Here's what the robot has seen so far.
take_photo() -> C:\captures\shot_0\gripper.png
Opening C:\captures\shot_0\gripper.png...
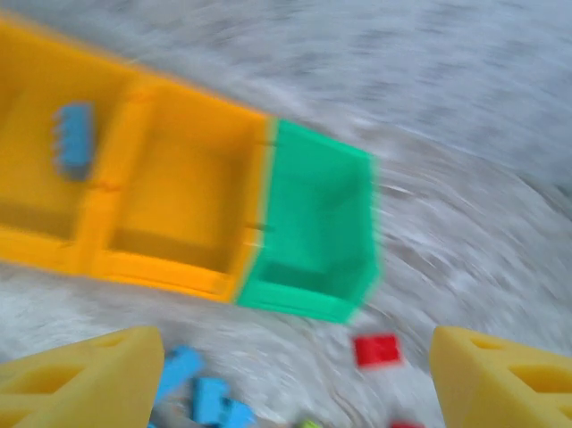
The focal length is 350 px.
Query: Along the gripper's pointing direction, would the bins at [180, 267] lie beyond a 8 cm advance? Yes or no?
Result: Yes.
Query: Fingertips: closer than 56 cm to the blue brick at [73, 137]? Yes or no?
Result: Yes.
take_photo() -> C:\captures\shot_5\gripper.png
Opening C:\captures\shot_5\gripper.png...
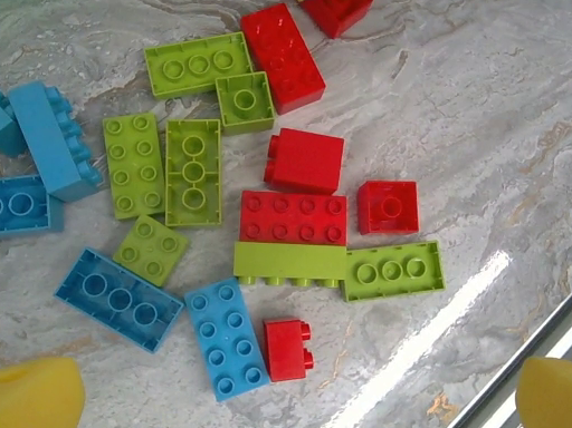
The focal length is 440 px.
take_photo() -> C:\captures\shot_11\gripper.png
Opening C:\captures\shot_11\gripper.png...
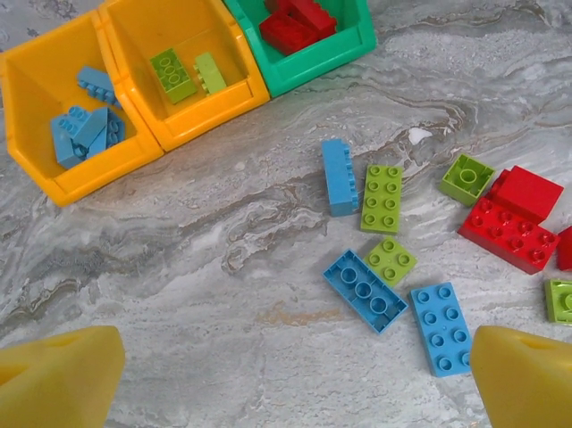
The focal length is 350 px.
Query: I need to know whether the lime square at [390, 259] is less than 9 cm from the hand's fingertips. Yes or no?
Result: No.
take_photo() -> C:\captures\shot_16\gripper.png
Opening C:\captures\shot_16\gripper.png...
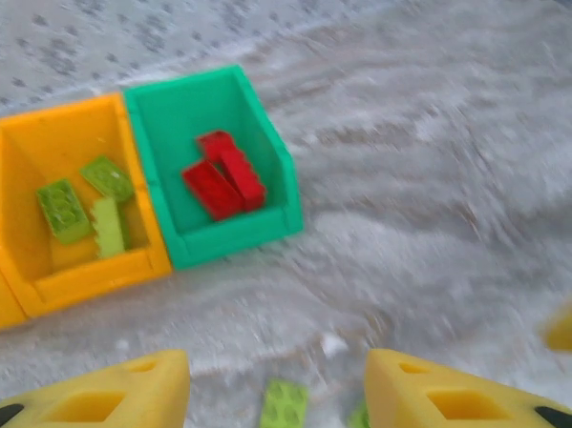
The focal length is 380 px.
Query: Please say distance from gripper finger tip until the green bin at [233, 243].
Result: About 23.9 cm.
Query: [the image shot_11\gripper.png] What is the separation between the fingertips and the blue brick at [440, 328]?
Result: About 20.3 cm.
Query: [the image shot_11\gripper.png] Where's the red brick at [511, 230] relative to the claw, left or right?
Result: Right.
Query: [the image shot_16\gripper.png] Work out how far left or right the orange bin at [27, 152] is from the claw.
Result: Left: 24.5 cm.
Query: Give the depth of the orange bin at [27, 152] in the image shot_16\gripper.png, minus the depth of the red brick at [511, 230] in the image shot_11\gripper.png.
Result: 9.4 cm.
